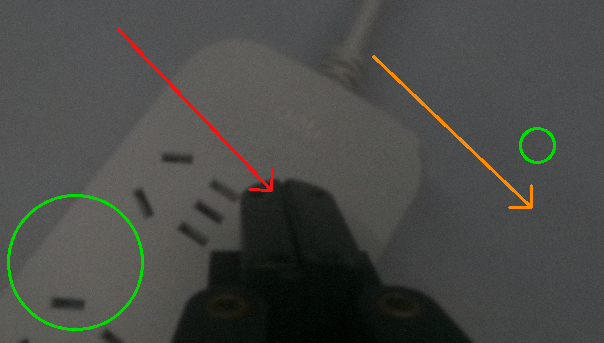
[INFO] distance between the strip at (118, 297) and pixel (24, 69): 9 cm
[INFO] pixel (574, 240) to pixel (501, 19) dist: 8 cm
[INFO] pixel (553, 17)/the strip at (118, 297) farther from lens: Pixel (553, 17)
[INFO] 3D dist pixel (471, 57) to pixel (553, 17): 3 cm
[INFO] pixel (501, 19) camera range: 18 cm
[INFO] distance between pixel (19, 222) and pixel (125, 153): 5 cm
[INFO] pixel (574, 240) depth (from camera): 16 cm
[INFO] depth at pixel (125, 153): 12 cm
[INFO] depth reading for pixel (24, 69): 16 cm
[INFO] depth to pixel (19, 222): 14 cm
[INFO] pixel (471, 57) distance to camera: 18 cm
